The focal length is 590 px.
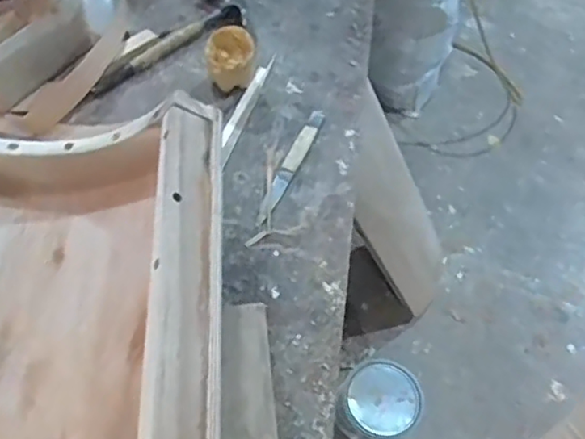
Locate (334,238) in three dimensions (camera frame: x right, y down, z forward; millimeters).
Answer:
(43, 19, 603)

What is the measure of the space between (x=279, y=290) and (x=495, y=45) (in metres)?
1.797

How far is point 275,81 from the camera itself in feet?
2.377

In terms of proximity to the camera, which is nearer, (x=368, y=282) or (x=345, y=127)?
(x=345, y=127)

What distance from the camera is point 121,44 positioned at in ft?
2.337

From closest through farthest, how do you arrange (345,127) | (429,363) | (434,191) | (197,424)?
(197,424)
(345,127)
(429,363)
(434,191)

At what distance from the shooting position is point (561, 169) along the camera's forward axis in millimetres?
1792

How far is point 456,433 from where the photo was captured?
133.8 centimetres

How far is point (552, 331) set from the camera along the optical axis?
4.850 feet

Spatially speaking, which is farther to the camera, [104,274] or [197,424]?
[104,274]

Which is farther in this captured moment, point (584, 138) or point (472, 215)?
point (584, 138)

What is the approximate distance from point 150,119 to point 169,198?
115 millimetres

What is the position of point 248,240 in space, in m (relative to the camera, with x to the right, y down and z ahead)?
(-0.045, 0.021, 0.598)

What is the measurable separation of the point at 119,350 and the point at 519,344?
1.204 m

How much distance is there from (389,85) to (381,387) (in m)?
1.019

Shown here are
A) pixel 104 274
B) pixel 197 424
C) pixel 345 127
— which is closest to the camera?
pixel 197 424

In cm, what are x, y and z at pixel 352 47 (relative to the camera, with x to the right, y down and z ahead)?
(7.8, -22.3, 76.2)

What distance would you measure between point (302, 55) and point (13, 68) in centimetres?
33.7

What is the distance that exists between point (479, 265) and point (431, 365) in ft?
1.077

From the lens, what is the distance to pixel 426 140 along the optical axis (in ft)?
5.906

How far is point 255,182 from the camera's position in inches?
25.05

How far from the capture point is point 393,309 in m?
1.546

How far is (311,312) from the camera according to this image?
0.555 metres
